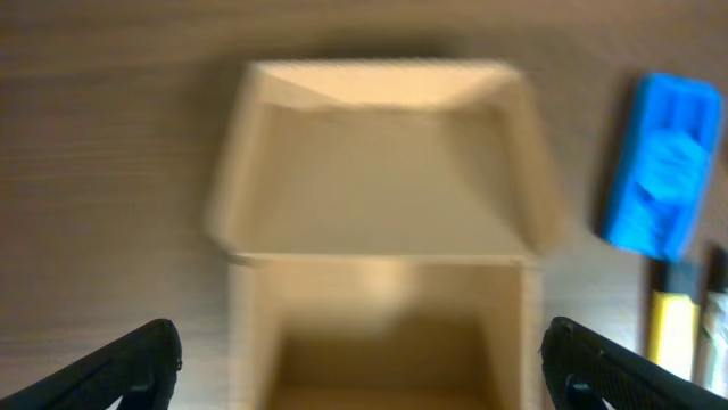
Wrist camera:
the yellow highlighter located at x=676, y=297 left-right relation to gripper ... Right
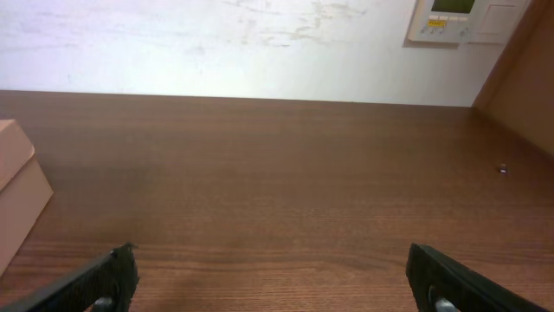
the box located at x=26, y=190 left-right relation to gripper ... Left
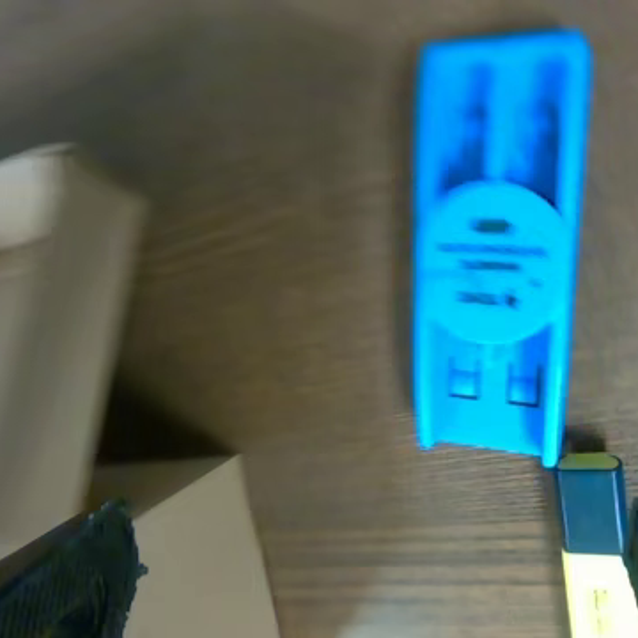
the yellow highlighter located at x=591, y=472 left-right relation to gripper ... Right
